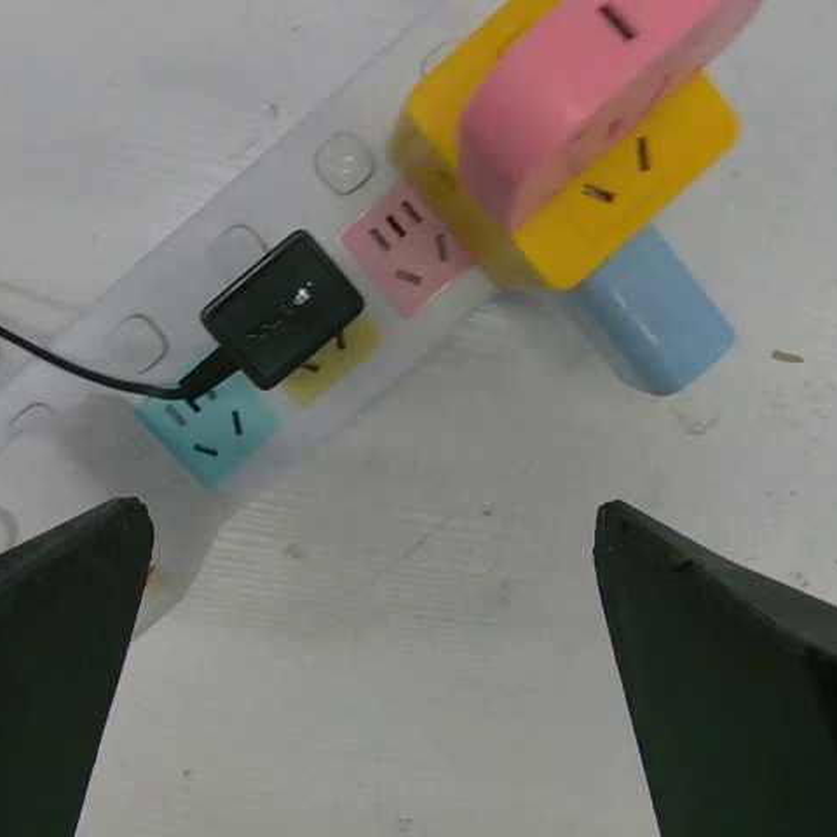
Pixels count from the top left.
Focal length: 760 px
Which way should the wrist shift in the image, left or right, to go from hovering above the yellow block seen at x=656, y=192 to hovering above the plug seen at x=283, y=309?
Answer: left
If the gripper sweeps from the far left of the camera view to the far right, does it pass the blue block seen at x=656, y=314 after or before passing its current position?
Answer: after
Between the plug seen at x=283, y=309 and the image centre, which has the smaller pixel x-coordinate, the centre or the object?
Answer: the object
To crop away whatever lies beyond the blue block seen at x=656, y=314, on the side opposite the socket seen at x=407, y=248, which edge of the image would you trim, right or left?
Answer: right
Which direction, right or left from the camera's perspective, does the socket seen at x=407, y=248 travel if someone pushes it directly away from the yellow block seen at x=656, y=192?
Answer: left
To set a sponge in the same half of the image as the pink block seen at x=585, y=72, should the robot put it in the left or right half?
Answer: right
